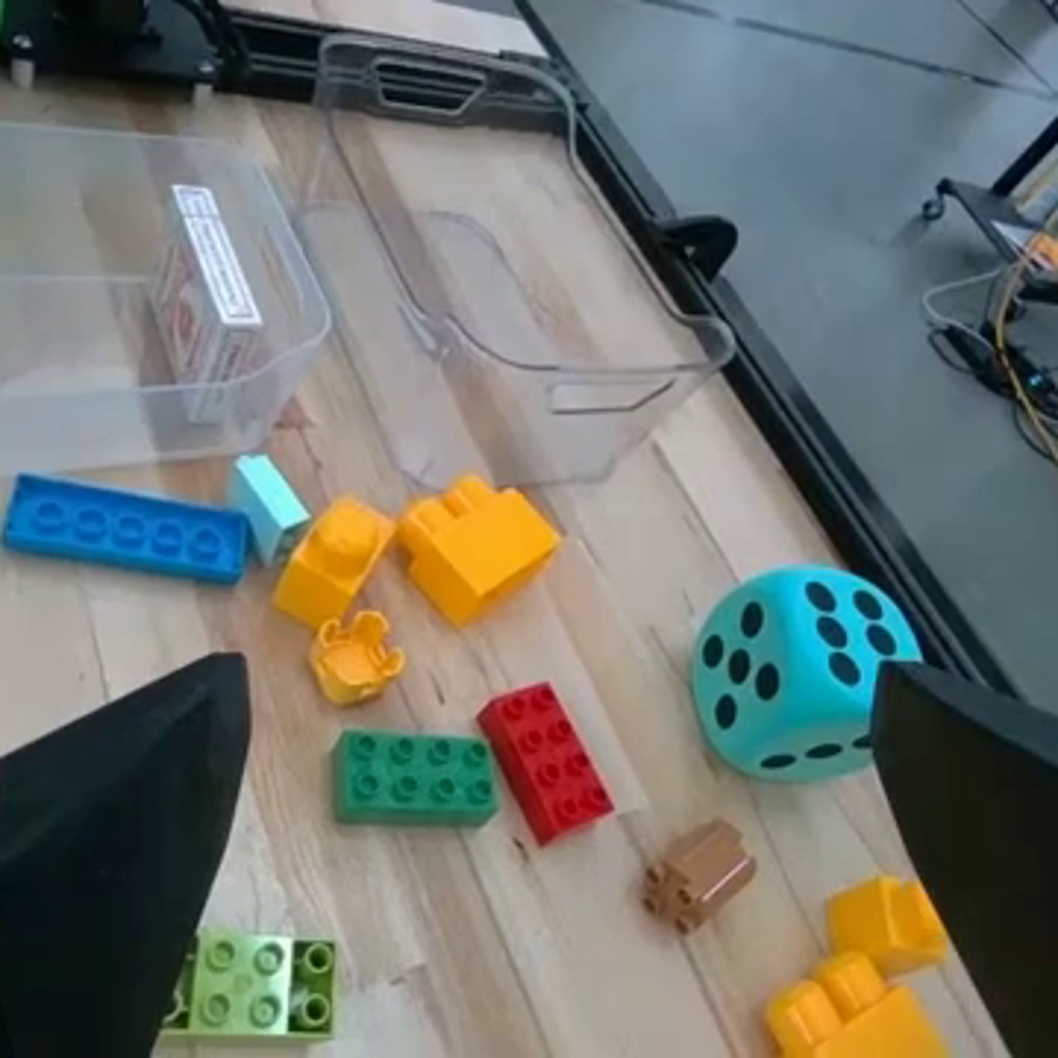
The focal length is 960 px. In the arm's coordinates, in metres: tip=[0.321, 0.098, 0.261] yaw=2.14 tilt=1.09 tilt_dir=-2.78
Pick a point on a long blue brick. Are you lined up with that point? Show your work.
Long blue brick: at (86, 524)
Spot straight below the gripper: below the picture
Offset right in the picture ≈ -0.086 m
Offset up in the picture ≈ 0.203 m
Picture right, in the arm's axes = (cos(yaw), sin(yaw)) = (cos(2.14), sin(2.14)) = (-0.539, 0.842)
Picture up, in the arm's axes = (-sin(yaw), cos(yaw)) = (-0.842, -0.539)
Move = offset right × picture right + offset up × picture up = -0.086 × (-0.539, 0.842) + 0.203 × (-0.842, -0.539) = (-0.125, -0.182) m
Goal = tip + move = (0.321, 0.098) + (-0.125, -0.182) = (0.196, -0.084) m
Distance to move = √((-0.125)² + (-0.182)²) = 0.221 m
Lined up (within 0.02 m)? 0.221 ≥ 0.02, so no
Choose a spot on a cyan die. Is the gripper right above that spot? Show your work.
Cyan die: at (800, 636)
Spot straight below the gripper: below the picture
Offset right in the picture ≈ 0.225 m
Offset up in the picture ≈ 0.185 m
Picture right, in the arm's axes = (cos(yaw), sin(yaw)) = (cos(2.14), sin(2.14)) = (-0.539, 0.842)
Picture up, in the arm's axes = (-sin(yaw), cos(yaw)) = (-0.842, -0.539)
Move = offset right × picture right + offset up × picture up = 0.225 × (-0.539, 0.842) + 0.185 × (-0.842, -0.539) = (-0.277, 0.090) m
Goal = tip + move = (0.321, 0.098) + (-0.277, 0.090) = (0.044, 0.188) m
Distance to move = √((-0.277)² + 0.090²) = 0.291 m
Lined up (within 0.02 m)? 0.291 ≥ 0.02, so no
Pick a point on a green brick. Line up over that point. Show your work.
Green brick: at (407, 777)
Spot straight below the gripper: below the picture
Offset right in the picture ≈ 0.060 m
Offset up in the picture ≈ 0.114 m
Picture right, in the arm's axes = (cos(yaw), sin(yaw)) = (cos(2.14), sin(2.14)) = (-0.539, 0.842)
Picture up, in the arm's axes = (-sin(yaw), cos(yaw)) = (-0.842, -0.539)
Move = offset right × picture right + offset up × picture up = 0.060 × (-0.539, 0.842) + 0.114 × (-0.842, -0.539) = (-0.128, -0.011) m
Goal = tip + move = (0.321, 0.098) + (-0.128, -0.011) = (0.193, 0.087) m
Distance to move = √((-0.128)² + (-0.011)²) = 0.128 m
Lined up before moving (within 0.02 m)? 0.128 ≥ 0.02, so no
